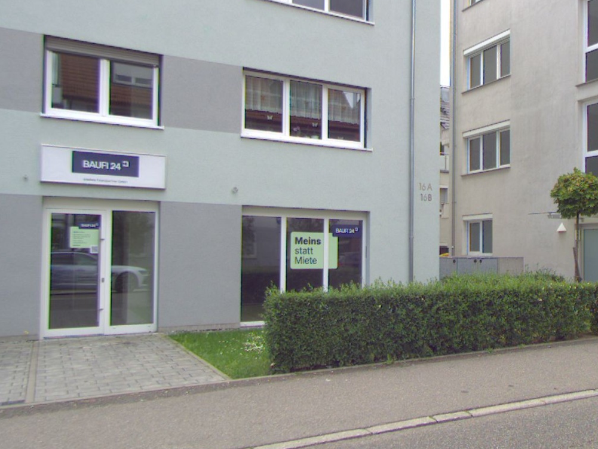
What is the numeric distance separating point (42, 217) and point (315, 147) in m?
5.20

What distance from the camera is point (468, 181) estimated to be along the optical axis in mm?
19171

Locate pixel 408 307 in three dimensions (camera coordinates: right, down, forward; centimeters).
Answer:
(150, 109, 793)

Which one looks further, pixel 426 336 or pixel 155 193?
pixel 155 193

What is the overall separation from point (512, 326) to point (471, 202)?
419 inches

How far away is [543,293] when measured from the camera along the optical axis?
8885 millimetres

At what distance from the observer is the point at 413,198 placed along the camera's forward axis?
1344cm

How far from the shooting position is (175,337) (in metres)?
9.97

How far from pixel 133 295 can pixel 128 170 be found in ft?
10.1

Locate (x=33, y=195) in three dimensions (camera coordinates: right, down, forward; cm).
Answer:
(-434, -46, 1067)

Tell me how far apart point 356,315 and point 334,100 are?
6771mm

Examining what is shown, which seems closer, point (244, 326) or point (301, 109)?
point (244, 326)

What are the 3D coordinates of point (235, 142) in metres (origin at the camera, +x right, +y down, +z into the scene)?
(-1.22, -1.55, 11.98)

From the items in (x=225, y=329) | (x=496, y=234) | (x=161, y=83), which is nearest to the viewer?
(x=225, y=329)

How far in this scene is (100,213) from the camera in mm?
11256

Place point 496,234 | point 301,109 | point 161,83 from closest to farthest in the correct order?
point 161,83 < point 301,109 < point 496,234

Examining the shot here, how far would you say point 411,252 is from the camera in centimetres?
1346

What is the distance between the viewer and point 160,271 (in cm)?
1141

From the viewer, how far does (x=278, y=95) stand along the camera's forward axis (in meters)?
12.5

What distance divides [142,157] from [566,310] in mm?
7894

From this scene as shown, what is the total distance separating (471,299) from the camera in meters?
8.29

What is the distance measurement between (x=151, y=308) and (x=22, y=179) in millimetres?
3000

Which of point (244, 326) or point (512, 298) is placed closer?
point (512, 298)
